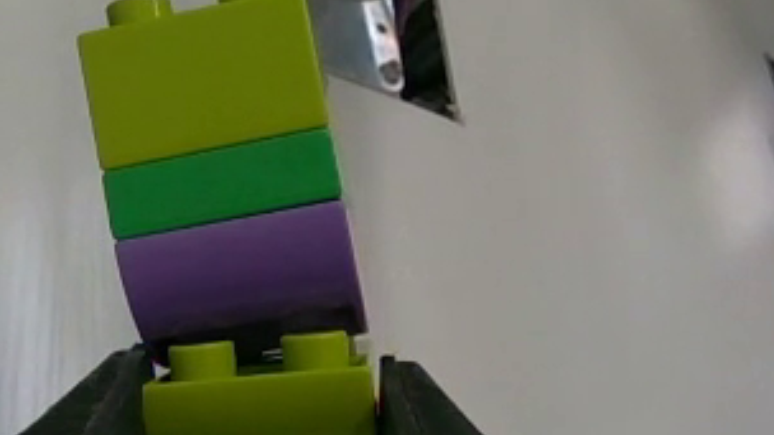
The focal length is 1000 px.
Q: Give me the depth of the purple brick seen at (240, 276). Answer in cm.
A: 14
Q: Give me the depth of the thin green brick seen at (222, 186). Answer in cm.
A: 13
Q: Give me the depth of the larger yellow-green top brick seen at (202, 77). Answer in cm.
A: 13
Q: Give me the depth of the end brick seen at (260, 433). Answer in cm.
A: 14
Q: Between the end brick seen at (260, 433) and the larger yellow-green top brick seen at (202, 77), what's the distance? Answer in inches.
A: 2
